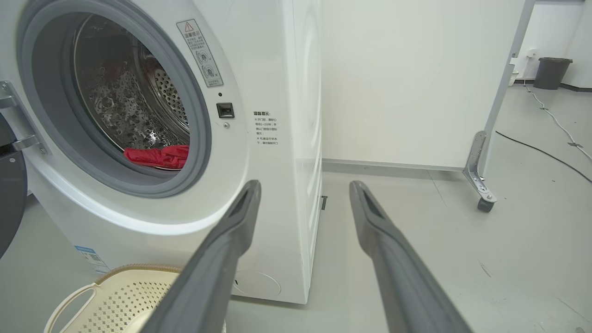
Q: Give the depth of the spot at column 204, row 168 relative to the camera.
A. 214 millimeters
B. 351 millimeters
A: B.
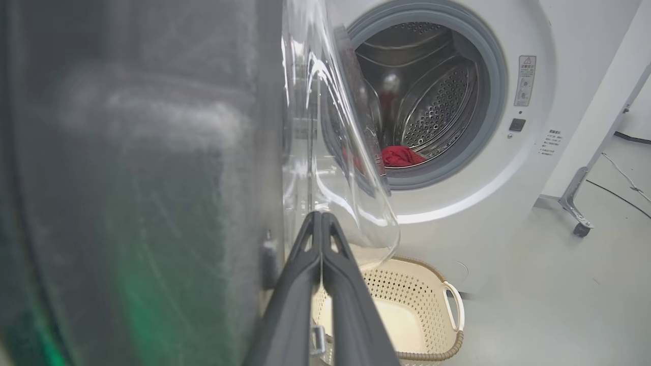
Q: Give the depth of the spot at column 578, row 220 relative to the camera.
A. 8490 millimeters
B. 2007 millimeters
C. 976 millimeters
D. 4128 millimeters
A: C.
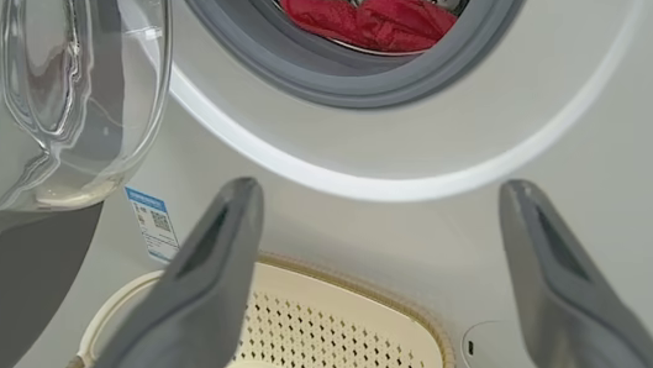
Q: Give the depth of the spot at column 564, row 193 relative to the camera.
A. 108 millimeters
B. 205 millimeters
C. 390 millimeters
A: C.
